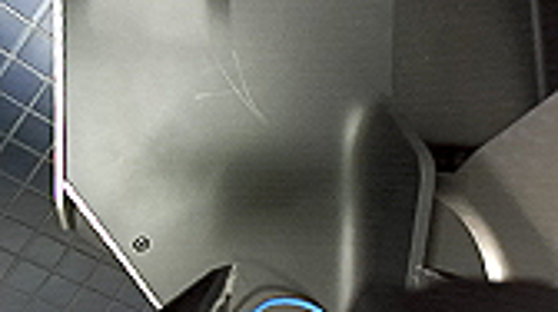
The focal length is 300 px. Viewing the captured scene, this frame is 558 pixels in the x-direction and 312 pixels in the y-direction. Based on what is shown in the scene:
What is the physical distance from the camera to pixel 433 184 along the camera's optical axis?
0.183 m

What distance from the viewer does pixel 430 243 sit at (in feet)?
0.640

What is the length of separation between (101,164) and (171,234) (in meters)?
0.061

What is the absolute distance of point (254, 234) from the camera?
0.206 meters

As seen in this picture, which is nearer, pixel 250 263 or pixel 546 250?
pixel 546 250

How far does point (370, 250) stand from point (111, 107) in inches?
7.77

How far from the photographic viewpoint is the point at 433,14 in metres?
0.266

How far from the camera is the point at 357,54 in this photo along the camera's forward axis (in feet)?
0.706

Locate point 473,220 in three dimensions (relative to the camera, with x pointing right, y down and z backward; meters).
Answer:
(0.113, 0.032, -0.169)

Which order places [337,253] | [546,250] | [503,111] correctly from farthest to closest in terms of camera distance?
1. [503,111]
2. [337,253]
3. [546,250]

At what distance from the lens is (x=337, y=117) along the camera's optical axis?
0.214 meters

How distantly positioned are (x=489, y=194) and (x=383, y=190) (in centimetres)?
6.0

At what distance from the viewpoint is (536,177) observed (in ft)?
0.483

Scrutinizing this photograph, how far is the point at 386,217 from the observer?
20.3cm

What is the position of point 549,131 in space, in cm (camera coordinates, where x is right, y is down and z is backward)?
(13.4, -1.6, -14.4)

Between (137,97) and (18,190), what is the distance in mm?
398

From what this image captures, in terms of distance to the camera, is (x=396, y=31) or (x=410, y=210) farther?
(x=396, y=31)

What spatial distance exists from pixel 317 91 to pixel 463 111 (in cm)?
15.6

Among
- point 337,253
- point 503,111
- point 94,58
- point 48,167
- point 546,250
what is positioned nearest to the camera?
point 546,250

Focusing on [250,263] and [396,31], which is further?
[396,31]

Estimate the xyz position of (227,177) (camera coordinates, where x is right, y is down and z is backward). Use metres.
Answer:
(-0.032, 0.009, -0.201)

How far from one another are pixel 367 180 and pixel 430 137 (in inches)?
3.85

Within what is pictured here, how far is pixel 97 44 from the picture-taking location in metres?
0.179
